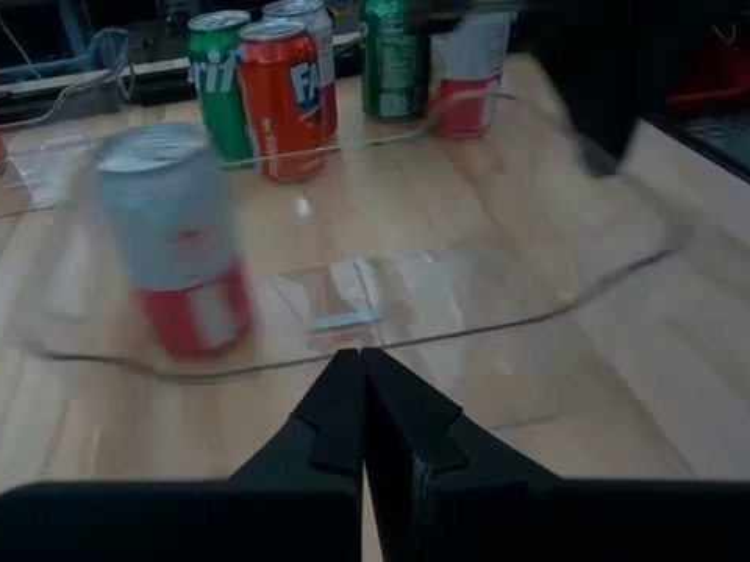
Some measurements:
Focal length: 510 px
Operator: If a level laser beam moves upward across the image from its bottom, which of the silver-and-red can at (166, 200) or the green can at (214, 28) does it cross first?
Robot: the silver-and-red can
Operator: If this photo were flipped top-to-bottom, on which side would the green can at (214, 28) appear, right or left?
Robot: left
